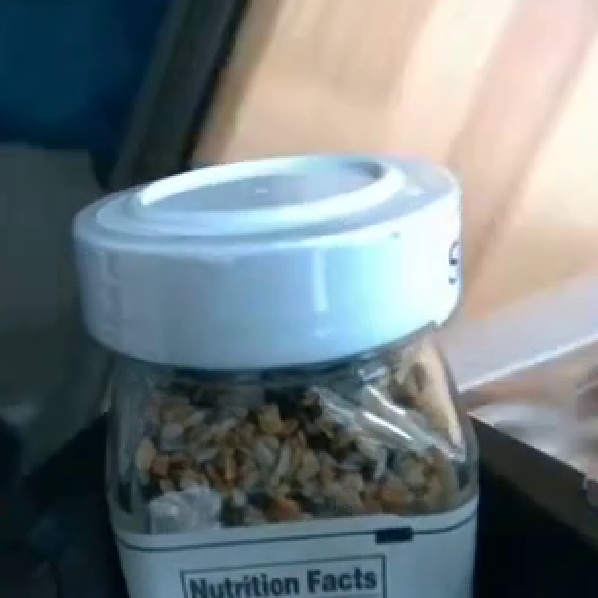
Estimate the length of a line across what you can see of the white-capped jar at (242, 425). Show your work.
Actual span ≈ 3.9 cm
Edges: (110, 435), (457, 411)
Span in pixels = √((457 − 110)² + (435 − 411)²) = 348 px
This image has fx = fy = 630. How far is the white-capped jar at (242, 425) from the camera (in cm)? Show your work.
Distance from the camera = focal length × actual span ÷ span in pixels = 630 × 3.9 ÷ 348 = 7.1 cm
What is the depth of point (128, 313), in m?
0.07
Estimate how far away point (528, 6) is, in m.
0.18
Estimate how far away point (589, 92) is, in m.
0.18
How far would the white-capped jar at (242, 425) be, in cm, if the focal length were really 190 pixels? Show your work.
Distance from the camera = focal length × actual span ÷ span in pixels = 190 × 3.9 ÷ 348 = 2.1 cm
